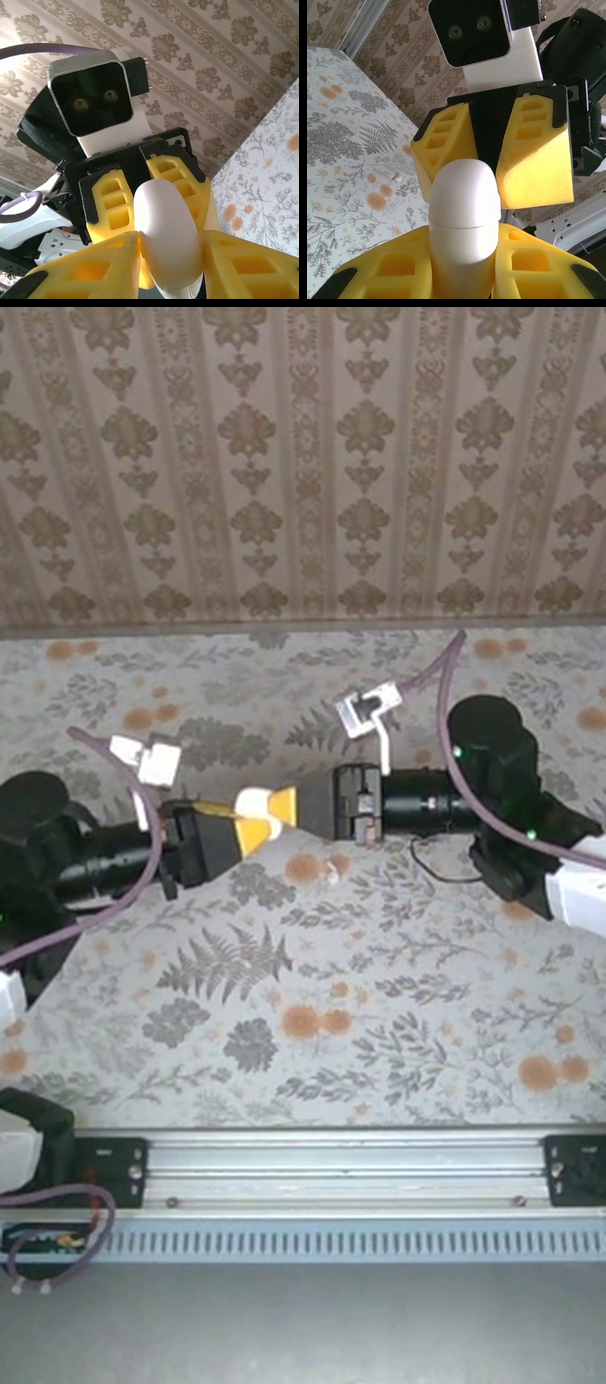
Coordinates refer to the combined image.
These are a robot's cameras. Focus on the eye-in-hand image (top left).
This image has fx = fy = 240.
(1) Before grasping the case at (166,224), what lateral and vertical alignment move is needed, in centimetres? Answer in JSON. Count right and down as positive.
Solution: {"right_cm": -0.2, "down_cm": -1.3}
